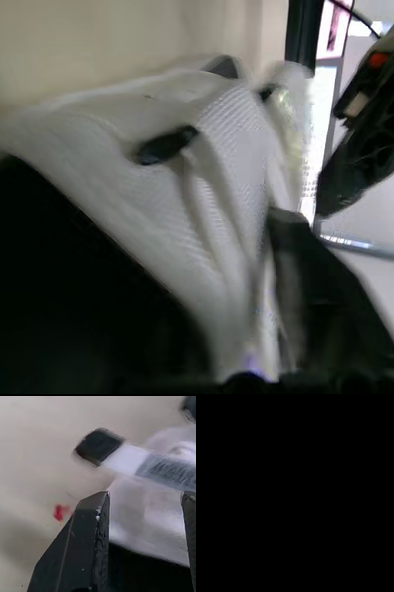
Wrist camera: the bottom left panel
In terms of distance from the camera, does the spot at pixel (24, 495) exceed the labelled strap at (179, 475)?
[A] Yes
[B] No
A
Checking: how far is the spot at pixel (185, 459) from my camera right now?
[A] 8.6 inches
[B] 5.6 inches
B
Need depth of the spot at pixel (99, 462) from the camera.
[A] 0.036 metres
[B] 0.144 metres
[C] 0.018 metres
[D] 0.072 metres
B
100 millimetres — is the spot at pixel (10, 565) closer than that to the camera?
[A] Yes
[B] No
B
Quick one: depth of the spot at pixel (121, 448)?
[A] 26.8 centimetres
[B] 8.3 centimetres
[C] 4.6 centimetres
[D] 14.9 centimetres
D
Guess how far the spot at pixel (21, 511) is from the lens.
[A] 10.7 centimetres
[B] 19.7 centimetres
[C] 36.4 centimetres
B
